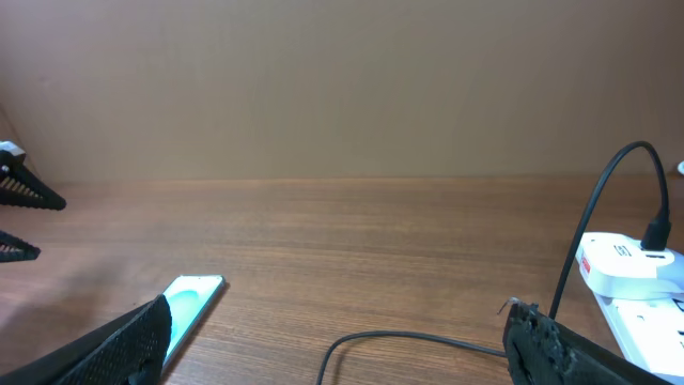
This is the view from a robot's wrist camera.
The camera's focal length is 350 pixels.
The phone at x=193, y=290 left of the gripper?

yes

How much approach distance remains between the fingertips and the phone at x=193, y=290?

Close to 24.2 centimeters.

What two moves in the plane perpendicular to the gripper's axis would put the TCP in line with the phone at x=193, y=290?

You'd move 16.9 centimeters to the left and 19.8 centimeters down.

